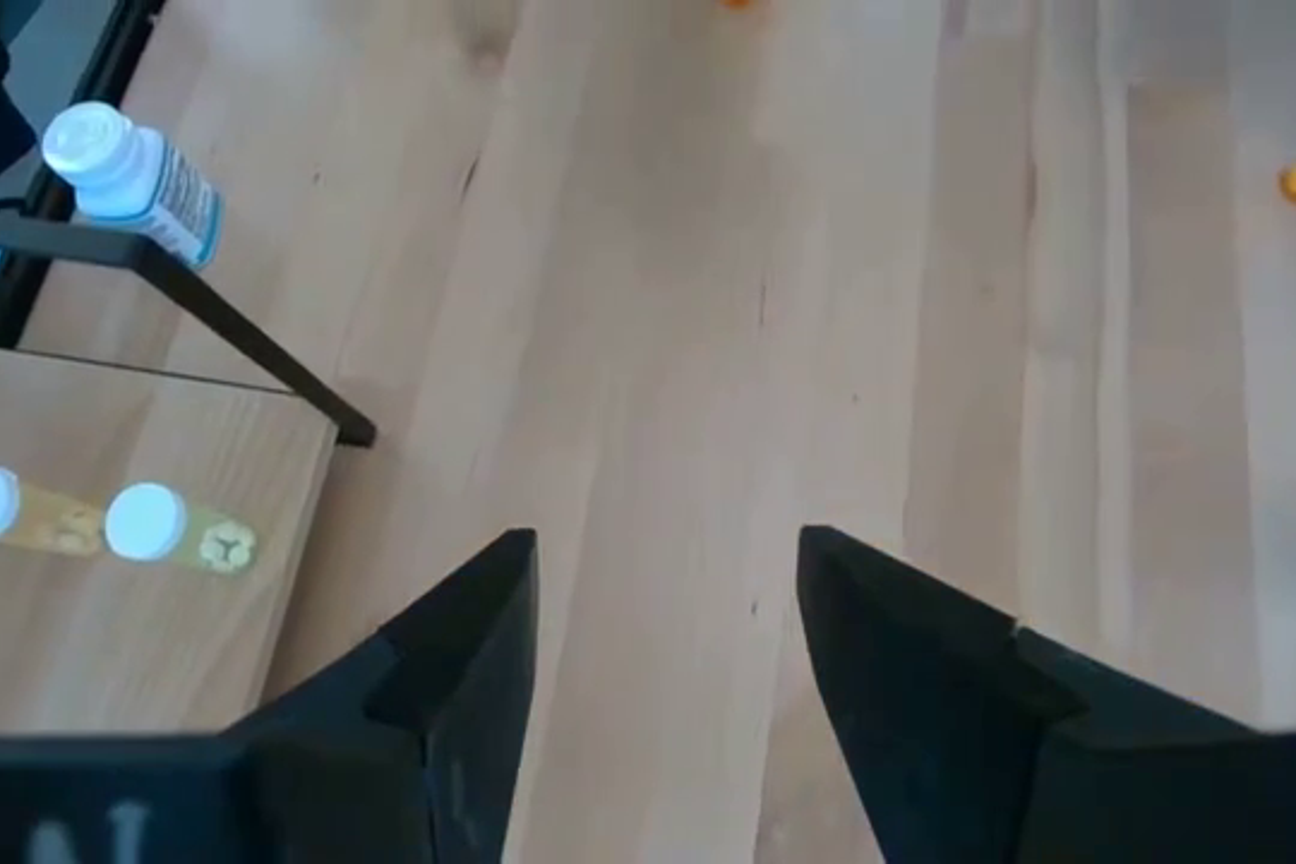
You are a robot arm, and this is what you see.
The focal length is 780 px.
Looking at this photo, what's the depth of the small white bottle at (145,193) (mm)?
Around 374 millimetres
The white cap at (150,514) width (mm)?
Around 28 millimetres
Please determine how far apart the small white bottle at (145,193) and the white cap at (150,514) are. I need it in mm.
Around 188 millimetres
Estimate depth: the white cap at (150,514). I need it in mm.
Around 270 millimetres
